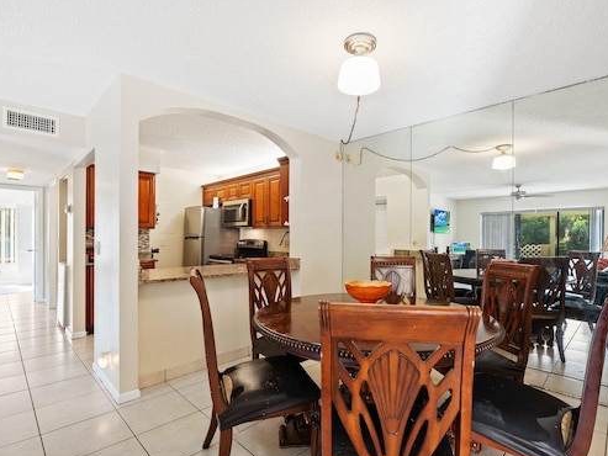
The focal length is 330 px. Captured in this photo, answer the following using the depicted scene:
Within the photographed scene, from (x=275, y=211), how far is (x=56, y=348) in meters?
2.90

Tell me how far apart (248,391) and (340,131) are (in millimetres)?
2869

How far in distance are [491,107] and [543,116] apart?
15.9 inches

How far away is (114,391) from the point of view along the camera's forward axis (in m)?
2.38

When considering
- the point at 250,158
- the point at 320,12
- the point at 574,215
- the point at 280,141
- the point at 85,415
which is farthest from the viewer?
the point at 250,158

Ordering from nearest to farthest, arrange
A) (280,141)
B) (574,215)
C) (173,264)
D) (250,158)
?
(574,215) → (280,141) → (250,158) → (173,264)

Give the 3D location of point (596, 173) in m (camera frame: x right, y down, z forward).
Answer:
(2.36, -0.44, 2.64)

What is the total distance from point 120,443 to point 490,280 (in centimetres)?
251

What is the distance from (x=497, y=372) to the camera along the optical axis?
5.95 ft

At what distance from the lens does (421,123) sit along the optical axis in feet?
11.1

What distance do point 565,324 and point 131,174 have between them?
3648 mm

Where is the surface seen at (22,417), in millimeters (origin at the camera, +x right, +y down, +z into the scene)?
(-1826, 1232, 2115)

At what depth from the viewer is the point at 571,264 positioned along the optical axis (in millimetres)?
2571

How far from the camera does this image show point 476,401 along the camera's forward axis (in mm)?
1356

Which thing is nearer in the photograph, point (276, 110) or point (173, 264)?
point (276, 110)

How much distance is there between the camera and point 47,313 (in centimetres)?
489

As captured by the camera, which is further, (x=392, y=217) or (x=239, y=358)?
(x=392, y=217)

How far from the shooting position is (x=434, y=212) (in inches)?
141

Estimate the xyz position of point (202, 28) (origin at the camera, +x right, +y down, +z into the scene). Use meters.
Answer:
(-0.57, -1.12, 1.89)

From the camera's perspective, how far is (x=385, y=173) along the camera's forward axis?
3900 mm

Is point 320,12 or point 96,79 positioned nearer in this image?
point 320,12

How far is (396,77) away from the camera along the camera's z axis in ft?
7.92

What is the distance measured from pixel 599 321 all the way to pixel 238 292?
8.80 ft
